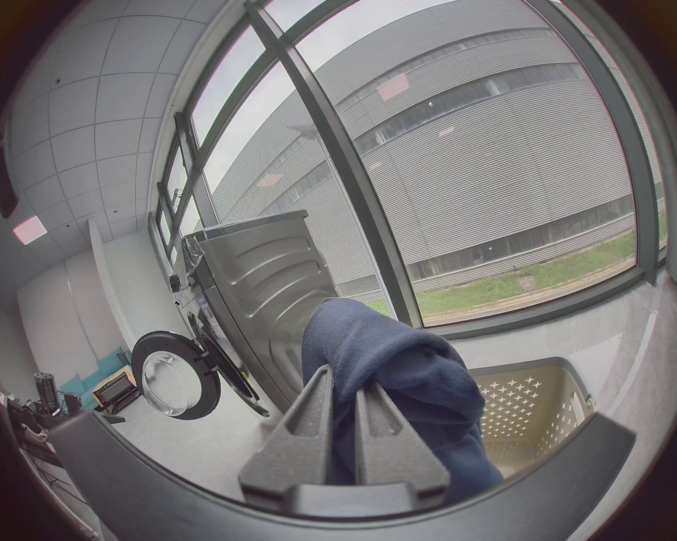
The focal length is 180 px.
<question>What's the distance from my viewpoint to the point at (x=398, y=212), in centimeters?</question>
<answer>It's about 82.1 centimeters away.</answer>
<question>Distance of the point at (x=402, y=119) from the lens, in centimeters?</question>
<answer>Roughly 65.2 centimeters from the viewpoint.</answer>
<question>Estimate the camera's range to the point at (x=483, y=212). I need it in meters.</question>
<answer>0.639 meters or so.</answer>
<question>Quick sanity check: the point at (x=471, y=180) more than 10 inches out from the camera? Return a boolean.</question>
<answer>True</answer>
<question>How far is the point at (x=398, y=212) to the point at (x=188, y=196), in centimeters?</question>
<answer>It's about 245.9 centimeters.</answer>
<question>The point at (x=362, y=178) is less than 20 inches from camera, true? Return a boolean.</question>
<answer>False</answer>
